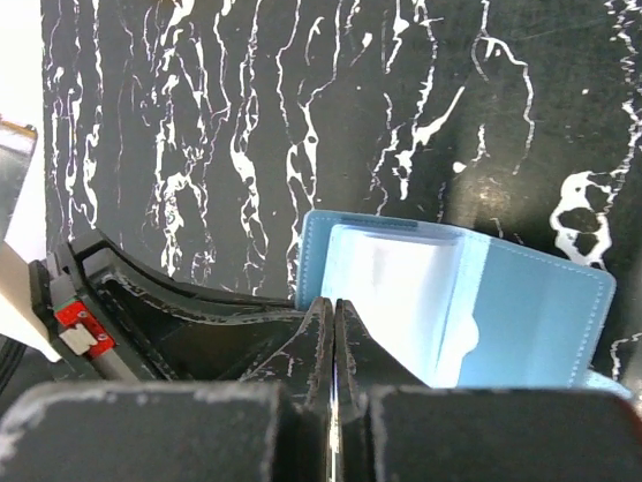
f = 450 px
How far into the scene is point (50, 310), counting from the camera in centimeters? 14.3 cm
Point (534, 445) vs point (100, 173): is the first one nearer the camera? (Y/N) Y
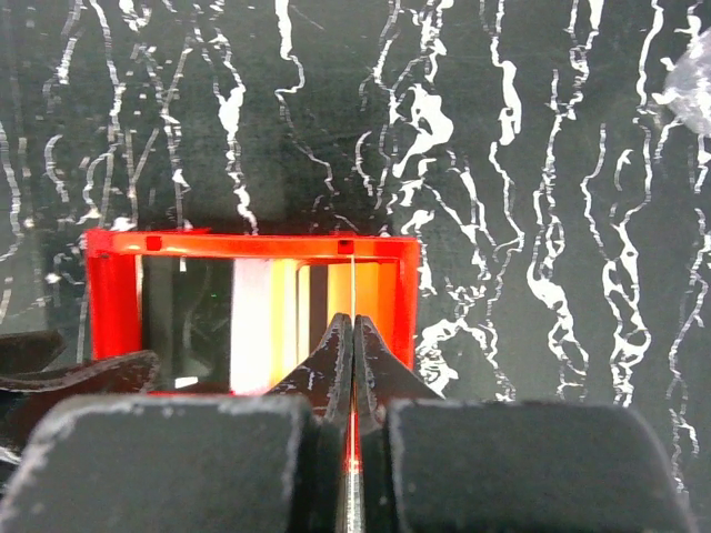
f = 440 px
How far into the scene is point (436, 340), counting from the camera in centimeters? 29.8 cm
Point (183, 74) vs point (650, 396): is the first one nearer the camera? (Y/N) Y
